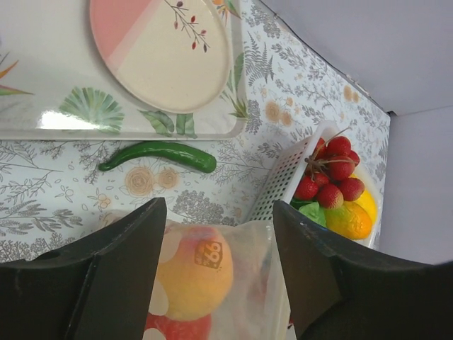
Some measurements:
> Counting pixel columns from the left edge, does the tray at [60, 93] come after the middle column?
no
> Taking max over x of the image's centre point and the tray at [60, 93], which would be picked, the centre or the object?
the centre
